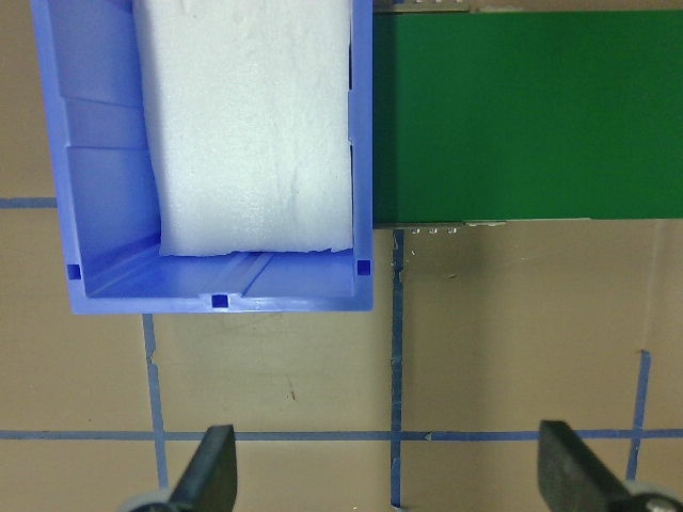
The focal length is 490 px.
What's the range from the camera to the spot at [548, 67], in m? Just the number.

0.355

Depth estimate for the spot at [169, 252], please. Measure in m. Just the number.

0.426

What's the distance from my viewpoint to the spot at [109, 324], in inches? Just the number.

18.8

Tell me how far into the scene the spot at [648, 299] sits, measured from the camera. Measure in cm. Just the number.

46.5

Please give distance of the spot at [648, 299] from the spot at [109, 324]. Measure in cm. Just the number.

51.4

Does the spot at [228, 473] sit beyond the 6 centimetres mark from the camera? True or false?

true

